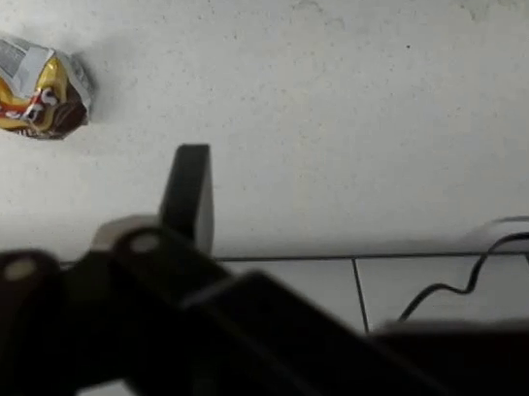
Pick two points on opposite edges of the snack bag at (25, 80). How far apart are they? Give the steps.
Physical size ~ 7.2 cm
Endpoints: (12, 131), (35, 45)
Apparent size = sqrt((35 - 12)**2 + (131 - 45)**2) = 89 px
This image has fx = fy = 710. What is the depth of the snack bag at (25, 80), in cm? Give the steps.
Depth = focal length * physical size / apparent size = 710 * 7.2 / 89 = 57.4 cm
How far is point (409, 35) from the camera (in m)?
0.619
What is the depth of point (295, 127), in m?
0.677
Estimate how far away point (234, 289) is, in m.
0.096
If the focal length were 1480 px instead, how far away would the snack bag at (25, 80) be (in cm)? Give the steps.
Depth = focal length * physical size / apparent size = 1480 * 7.2 / 89 = 119.7 cm
